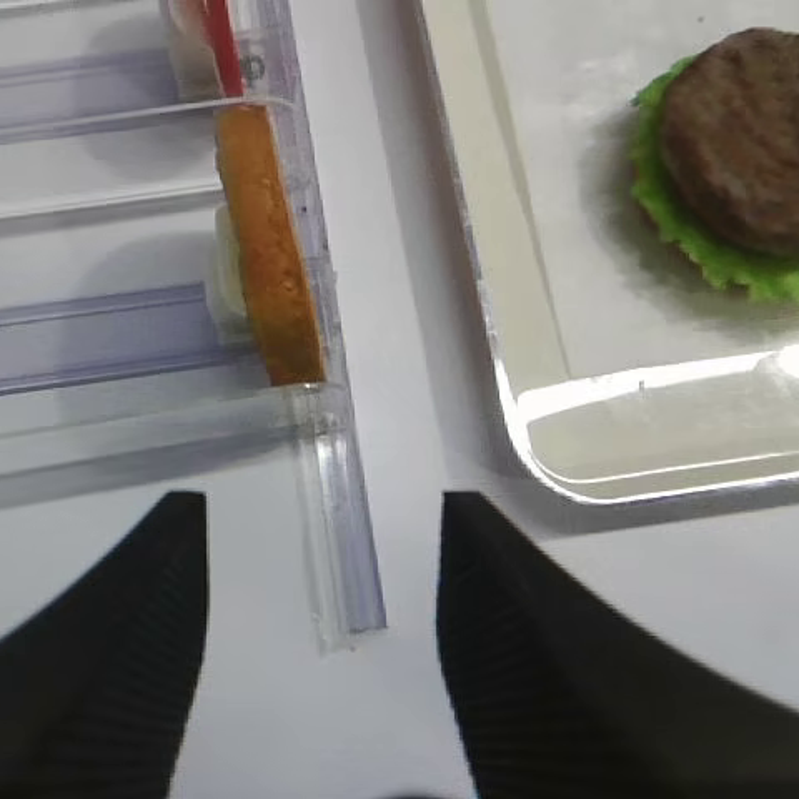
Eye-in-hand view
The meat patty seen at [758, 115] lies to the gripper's right.
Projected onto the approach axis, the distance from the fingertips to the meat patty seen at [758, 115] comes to 211 mm.
